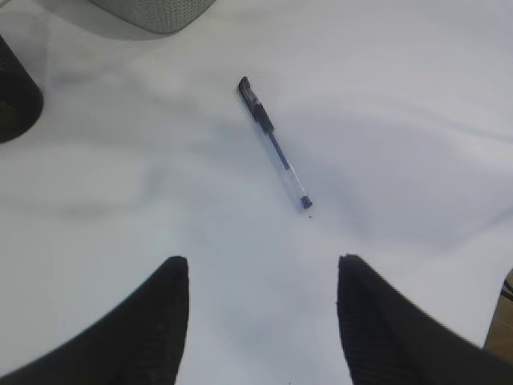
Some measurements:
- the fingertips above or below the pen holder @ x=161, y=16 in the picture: below
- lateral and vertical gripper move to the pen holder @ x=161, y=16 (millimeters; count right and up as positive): (-101, +83)
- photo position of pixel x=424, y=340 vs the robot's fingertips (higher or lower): lower
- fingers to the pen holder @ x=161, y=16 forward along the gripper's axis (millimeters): 331
